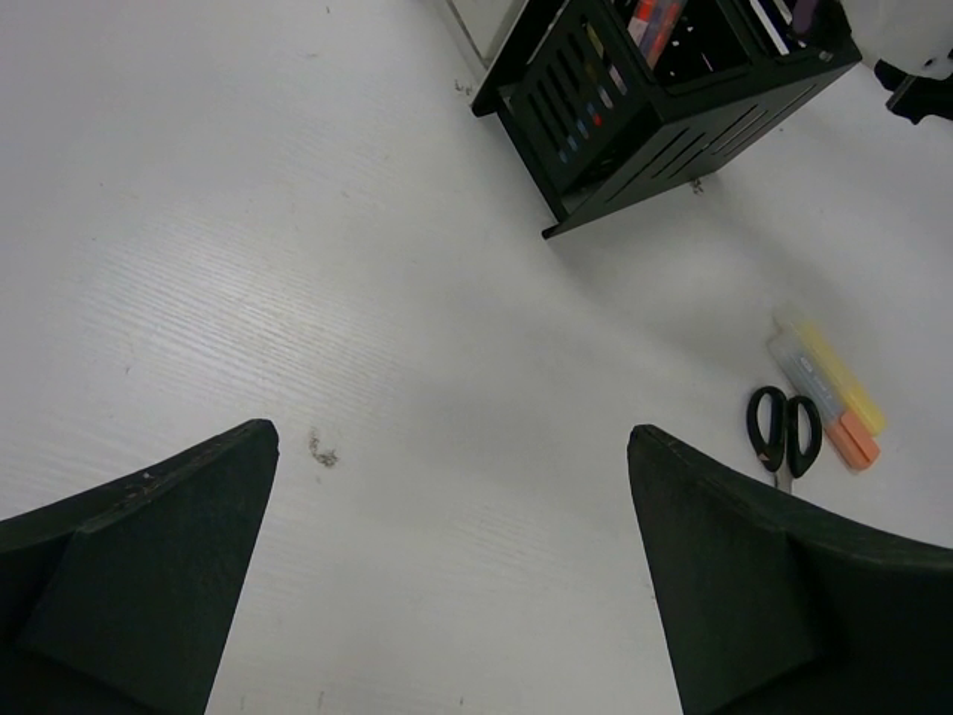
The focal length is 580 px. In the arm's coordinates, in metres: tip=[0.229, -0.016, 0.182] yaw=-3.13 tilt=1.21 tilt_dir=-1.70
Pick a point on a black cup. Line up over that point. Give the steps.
Black cup: at (596, 134)
Where the gripper would land: (343, 492)
Offset right in the image ≈ 0.117 m
Offset up in the image ≈ 0.197 m
Image right, in the arm's axes = (cos(yaw), sin(yaw)) = (cos(-3.13), sin(-3.13)) = (-1.000, -0.012)
Image up, in the arm's axes = (-sin(yaw), cos(yaw)) = (0.012, -1.000)
Move = offset right × image right + offset up × image up = 0.117 × (-1.000, -0.012) + 0.197 × (0.012, -1.000) = (-0.115, -0.198) m
Target = tip + move = (0.229, -0.016) + (-0.115, -0.198) = (0.114, -0.214) m
Length of the move = √((-0.115)² + (-0.198)²) = 0.229 m
Already lined up (within 0.02 m)? 0.229 ≥ 0.02, so no
